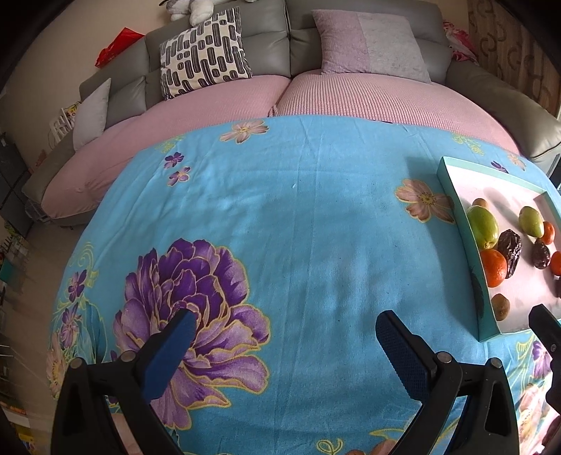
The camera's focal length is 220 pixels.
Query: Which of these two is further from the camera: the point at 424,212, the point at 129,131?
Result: Farther: the point at 129,131
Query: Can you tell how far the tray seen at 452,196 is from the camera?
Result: That's 193 millimetres.
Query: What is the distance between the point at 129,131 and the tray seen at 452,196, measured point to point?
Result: Straight line: 925 millimetres.
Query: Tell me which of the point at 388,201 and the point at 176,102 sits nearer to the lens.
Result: the point at 388,201
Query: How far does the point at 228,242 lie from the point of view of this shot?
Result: Its depth is about 217 millimetres.
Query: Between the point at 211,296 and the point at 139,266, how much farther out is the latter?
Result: 30 millimetres, approximately.
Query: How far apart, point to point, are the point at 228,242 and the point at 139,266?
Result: Estimated: 116 millimetres.
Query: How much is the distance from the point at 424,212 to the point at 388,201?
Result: Approximately 45 millimetres.
